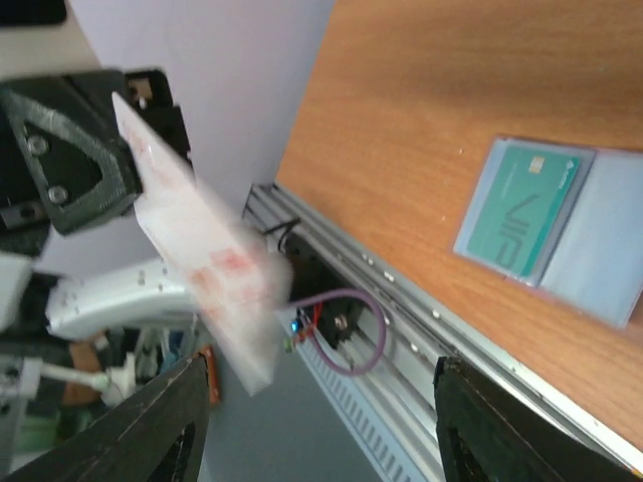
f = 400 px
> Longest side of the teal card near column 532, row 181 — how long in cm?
8.6 centimeters.
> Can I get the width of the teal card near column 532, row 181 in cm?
5.2 centimeters.
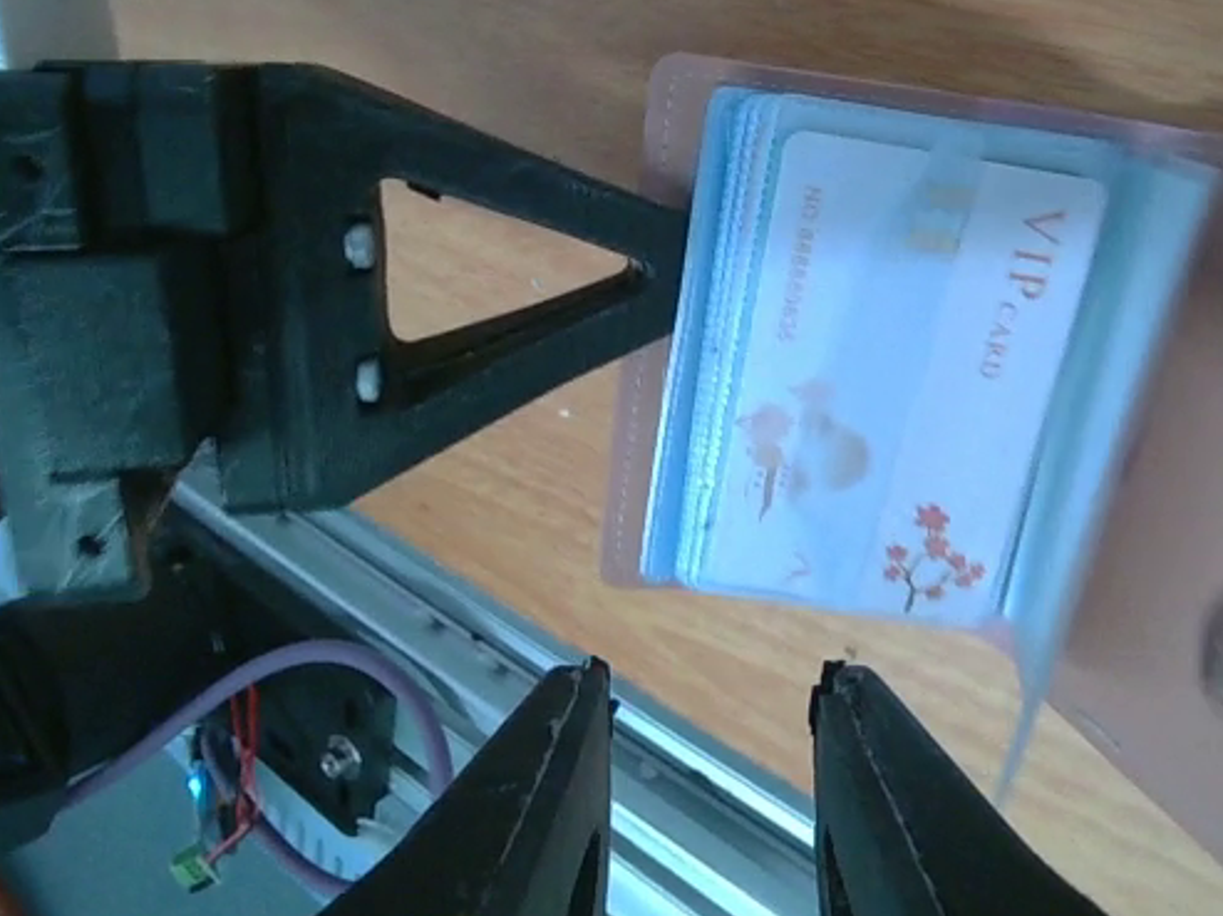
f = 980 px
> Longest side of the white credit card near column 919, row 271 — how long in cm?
8.8 centimeters.
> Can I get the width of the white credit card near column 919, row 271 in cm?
5.7 centimeters.
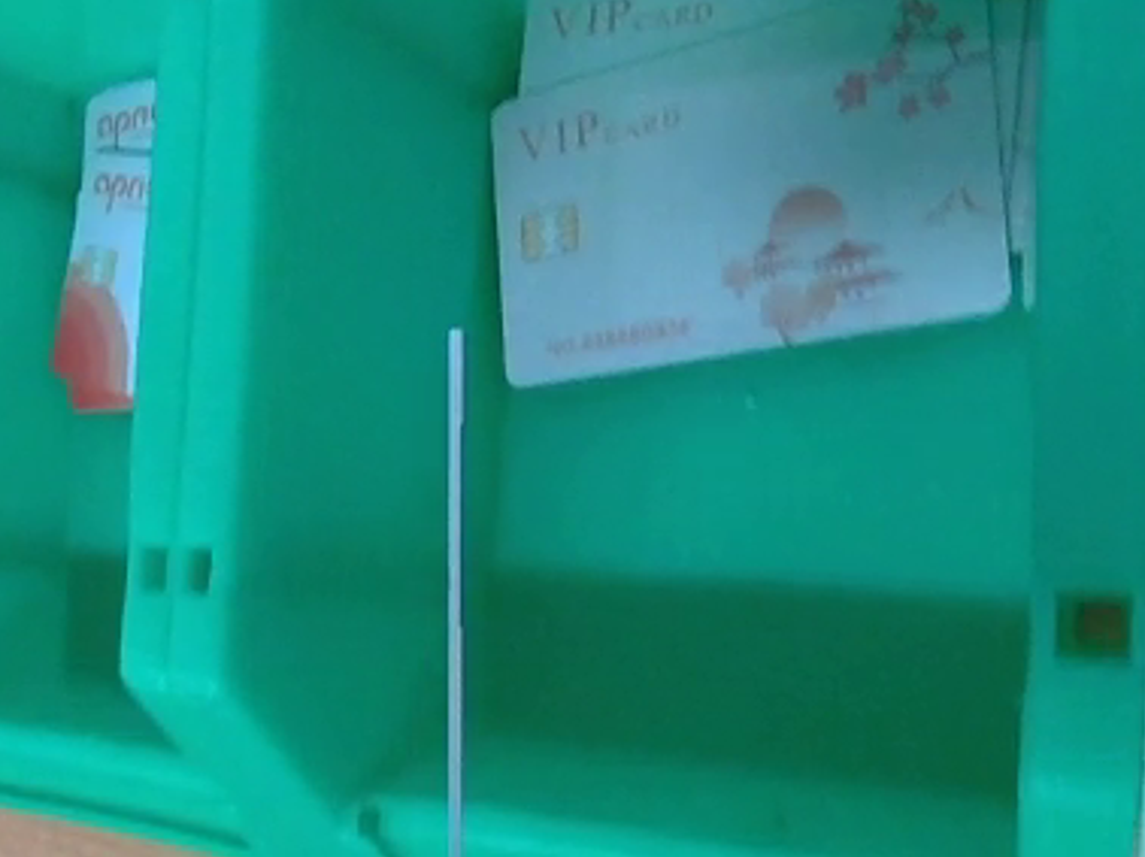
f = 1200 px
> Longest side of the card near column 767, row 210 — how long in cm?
8.4 centimeters.
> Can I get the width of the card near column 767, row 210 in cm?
4.7 centimeters.
